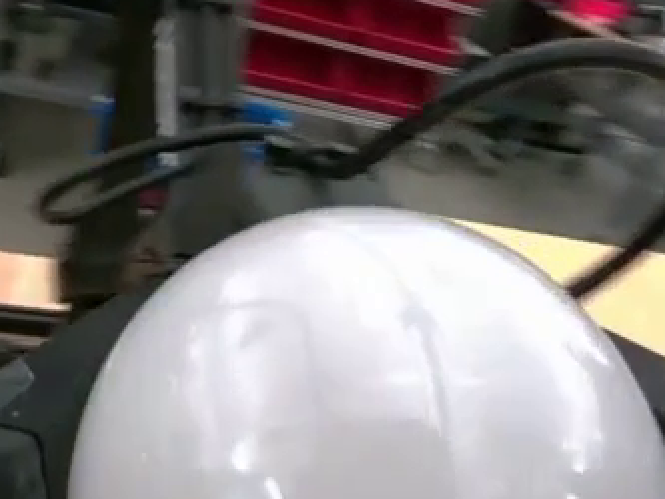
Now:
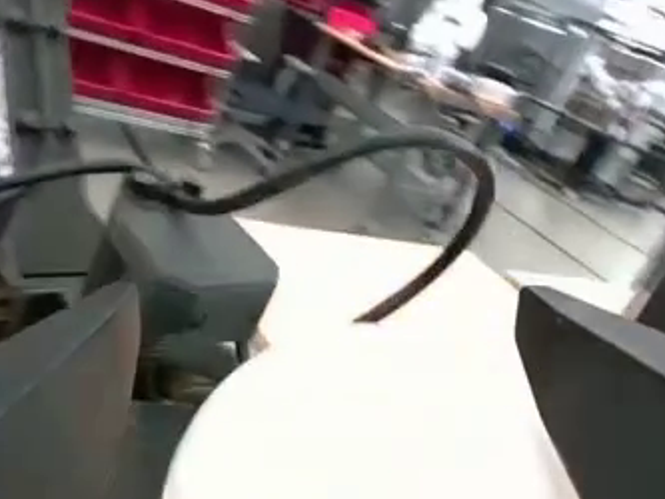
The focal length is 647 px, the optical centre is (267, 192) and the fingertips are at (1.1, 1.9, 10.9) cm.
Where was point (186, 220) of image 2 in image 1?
[327, 186]
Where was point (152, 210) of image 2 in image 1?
[288, 175]
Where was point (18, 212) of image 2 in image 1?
[176, 189]
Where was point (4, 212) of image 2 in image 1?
[166, 189]
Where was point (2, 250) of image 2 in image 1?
[160, 226]
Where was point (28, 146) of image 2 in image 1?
[192, 124]
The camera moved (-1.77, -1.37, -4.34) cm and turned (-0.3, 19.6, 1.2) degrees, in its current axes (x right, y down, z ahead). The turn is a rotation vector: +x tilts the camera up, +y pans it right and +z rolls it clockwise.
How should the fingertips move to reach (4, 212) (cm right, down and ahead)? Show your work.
Same point in image 1: (166, 189)
Lens distortion: small
With the camera's turn undone = (166, 189) rotated by (0.3, -19.6, -1.2) degrees = (-84, 190)
Parallax in x = -84 - 4 = -88 px
Pixels from centre = -84 - 267 = -351 px
Depth = (focal length * move right - pixels from centre * move ahead) / parallax = (647 * (-1.77) - (-351) * (-4.34)) / (-88) = (-1145.19 - 1523.34) / (-88) = -2668.53 / (-88) = 30.3 cm
Right of the camera = (x - centre x) * depth / focal length = (4 - 267) * 30.3 / 647 = -12.3 cm
Down from the camera = (y - centre y) * depth / focal length = (212 - 192) * 30.3 / 647 = 0.9 cm
From the fingertips = (right, down, depth) - fingertips = (-12.3, 0.9, 30.3) - (1.1, 1.9, 10.9) = (-13.4, -1.0, 19.4) cm
Between the fingers? no
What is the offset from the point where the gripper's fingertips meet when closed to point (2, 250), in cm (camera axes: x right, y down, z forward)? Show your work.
Same point in image 1: (160, 226)
Lens distortion: small
With the camera's turn undone = (160, 226) rotated by (0.3, -19.6, -1.2) degrees = (-91, 232)
Parallax in x = -91 - 2 = -93 px
Pixels from centre = -91 - 267 = -358 px
Depth = (focal length * move right - pixels from centre * move ahead) / parallax = (647 * (-1.77) - (-358) * (-4.34)) / (-93) = (-1145.19 - 1553.72) / (-93) = -2698.91 / (-93) = 29.0 cm
Right of the camera = (x - centre x) * depth / focal length = (2 - 267) * 29.0 / 647 = -11.9 cm
Down from the camera = (y - centre y) * depth / focal length = (250 - 192) * 29.0 / 647 = 2.6 cm
From the fingertips = (right, down, depth) - fingertips = (-11.9, 2.6, 29.0) - (1.1, 1.9, 10.9) = (-13.0, 0.7, 18.1) cm
Between the fingers? no
